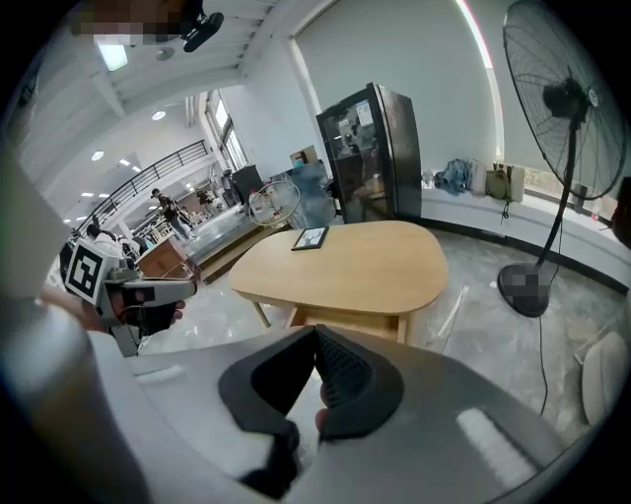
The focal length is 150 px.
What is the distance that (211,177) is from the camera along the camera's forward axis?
217.59 inches

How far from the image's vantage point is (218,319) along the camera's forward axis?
112.6 centimetres

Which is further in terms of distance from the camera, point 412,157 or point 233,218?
point 233,218

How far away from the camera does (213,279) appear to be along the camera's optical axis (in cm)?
168.0

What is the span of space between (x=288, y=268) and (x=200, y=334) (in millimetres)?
1175

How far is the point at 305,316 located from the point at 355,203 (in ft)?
2.217

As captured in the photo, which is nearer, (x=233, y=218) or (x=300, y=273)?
(x=300, y=273)

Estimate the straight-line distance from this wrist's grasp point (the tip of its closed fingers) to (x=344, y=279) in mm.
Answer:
391

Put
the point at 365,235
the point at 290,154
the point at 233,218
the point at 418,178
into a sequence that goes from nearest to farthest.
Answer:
1. the point at 365,235
2. the point at 418,178
3. the point at 290,154
4. the point at 233,218

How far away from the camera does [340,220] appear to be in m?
1.932

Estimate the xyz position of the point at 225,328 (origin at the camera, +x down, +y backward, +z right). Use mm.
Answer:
(615, -1027, -722)

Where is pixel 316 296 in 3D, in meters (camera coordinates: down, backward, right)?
(0.139, -0.456, 0.008)

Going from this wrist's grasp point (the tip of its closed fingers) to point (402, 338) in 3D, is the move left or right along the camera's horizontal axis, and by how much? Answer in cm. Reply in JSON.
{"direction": "right", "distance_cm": 23.1}

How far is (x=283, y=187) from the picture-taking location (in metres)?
1.679

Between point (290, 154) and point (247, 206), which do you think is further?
point (247, 206)

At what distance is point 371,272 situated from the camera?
0.466 metres

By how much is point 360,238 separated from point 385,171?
32.4cm

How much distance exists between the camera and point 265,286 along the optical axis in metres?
0.575

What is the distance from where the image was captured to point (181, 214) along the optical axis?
114.74 inches

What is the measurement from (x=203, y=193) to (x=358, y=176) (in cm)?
741.8

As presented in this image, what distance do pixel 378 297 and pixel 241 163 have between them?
5.441 metres

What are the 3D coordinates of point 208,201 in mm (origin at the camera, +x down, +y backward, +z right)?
(-2331, -5732, -4799)

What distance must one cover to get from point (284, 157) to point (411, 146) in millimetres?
2102

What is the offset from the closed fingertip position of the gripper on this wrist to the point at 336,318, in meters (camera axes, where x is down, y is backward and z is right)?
(0.174, -0.379, 0.083)

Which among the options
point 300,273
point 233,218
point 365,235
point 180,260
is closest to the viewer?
point 300,273

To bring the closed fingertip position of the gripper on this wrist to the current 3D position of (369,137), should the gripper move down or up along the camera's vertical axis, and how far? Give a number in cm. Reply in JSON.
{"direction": "up", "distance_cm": 55.3}

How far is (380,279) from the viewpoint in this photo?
432mm
